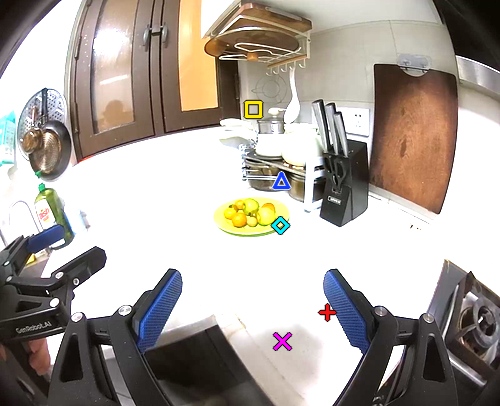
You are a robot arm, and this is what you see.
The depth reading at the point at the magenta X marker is 243 mm.
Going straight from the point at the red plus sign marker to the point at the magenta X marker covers 93 mm.
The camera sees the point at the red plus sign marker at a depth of 279 mm.
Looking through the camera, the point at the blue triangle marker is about 677 mm away.
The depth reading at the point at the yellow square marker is 767 mm.
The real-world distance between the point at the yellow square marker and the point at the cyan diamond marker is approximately 566 mm.
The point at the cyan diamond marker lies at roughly 496 mm from the camera.
